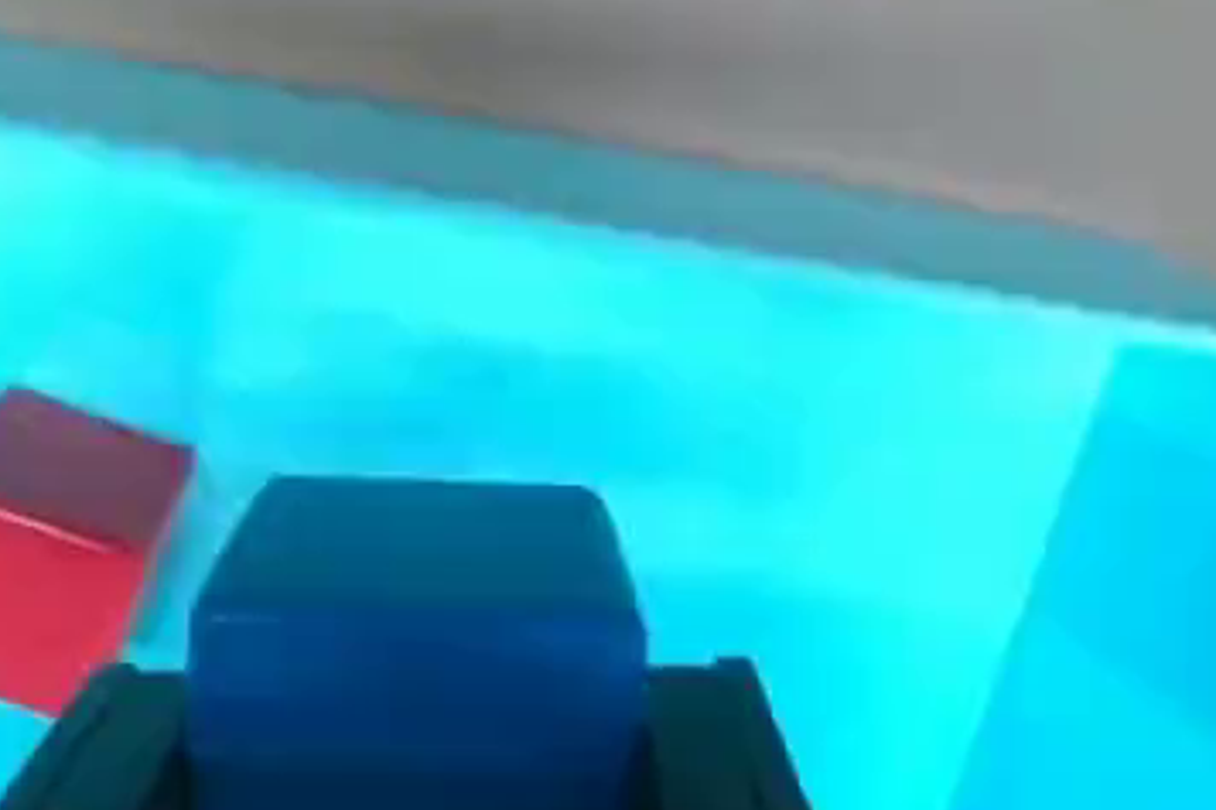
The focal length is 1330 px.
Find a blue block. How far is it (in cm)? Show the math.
Location: (418, 743)
Endpoints: (188, 748), (632, 757)
Span in pixels = √((632 − 188)² + (757 − 748)²) = 444 px
Real span ≈ 4.2 cm
Depth = focal length × real span ÷ span in pixels = 1330 × 4.2 ÷ 444 = 12.6 cm
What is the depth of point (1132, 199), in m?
0.31
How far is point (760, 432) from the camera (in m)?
0.33
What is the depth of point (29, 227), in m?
0.30
